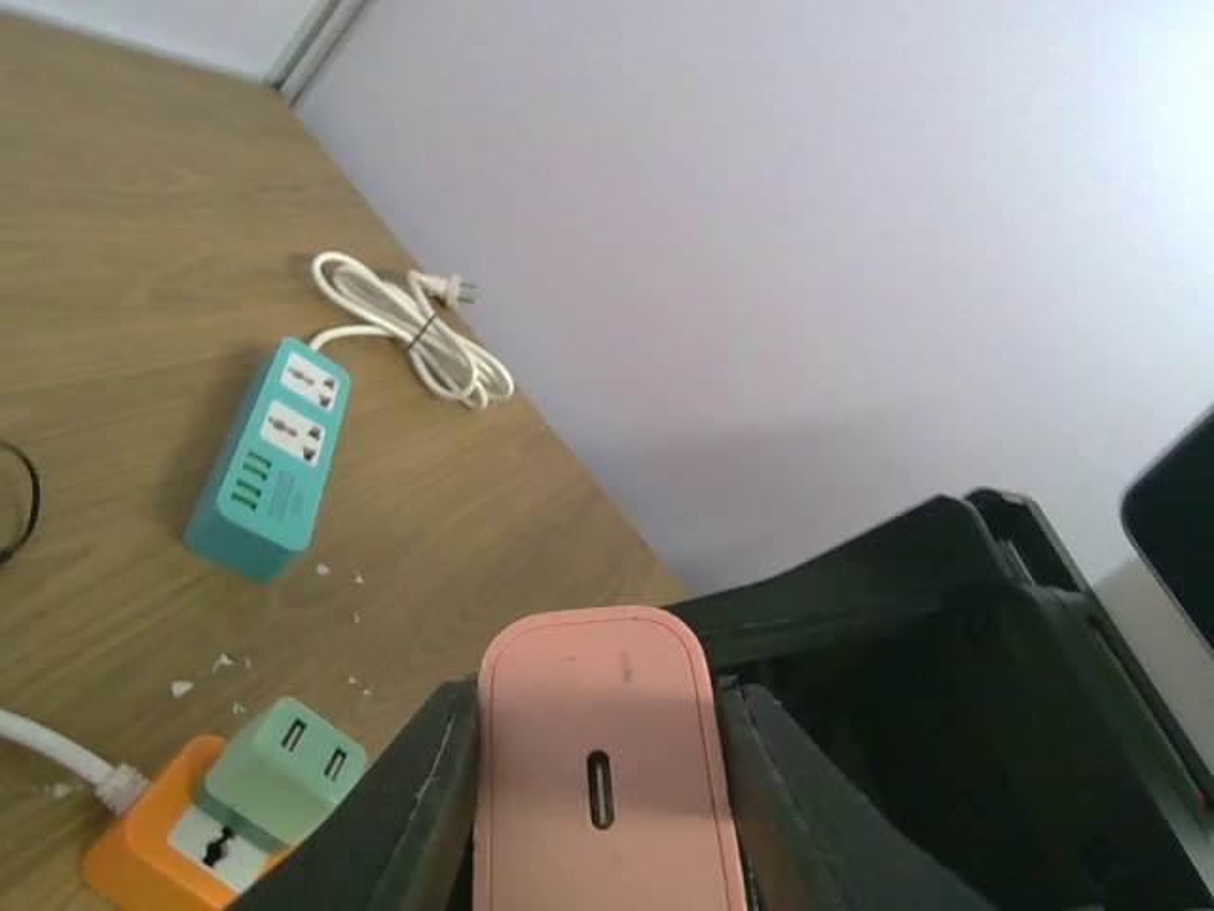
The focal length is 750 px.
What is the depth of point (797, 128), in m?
0.635
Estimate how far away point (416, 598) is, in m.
0.448
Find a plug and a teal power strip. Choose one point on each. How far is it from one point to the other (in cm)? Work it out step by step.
Plug: pixel (289, 767), depth ≈ 24.6 cm
Teal power strip: pixel (258, 507), depth ≈ 36.0 cm
Gap in the image plane ≈ 10.2 cm
Depth gap = 36.0 - 24.6 = 11.4 cm
Straight-line distance = √(gap in the image plane² + depth gap²) = √(10.2² + 11.4²) = 15.3 cm
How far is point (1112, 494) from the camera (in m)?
0.636
